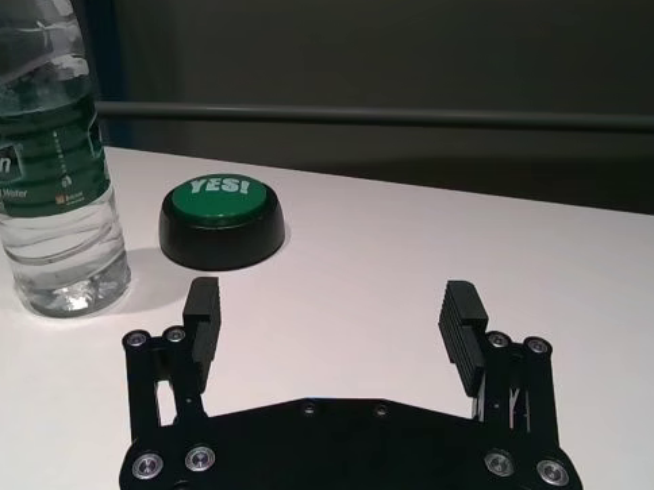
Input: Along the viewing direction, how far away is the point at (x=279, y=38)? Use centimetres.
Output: 84.7 cm.
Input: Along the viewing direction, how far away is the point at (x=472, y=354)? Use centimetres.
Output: 14.4 cm.
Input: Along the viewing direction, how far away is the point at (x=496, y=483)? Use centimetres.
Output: 9.9 cm.
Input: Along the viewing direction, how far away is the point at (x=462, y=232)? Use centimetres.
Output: 38.6 cm.
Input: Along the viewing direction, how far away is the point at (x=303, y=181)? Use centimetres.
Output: 45.0 cm.
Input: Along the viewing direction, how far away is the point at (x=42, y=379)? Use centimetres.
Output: 25.5 cm.
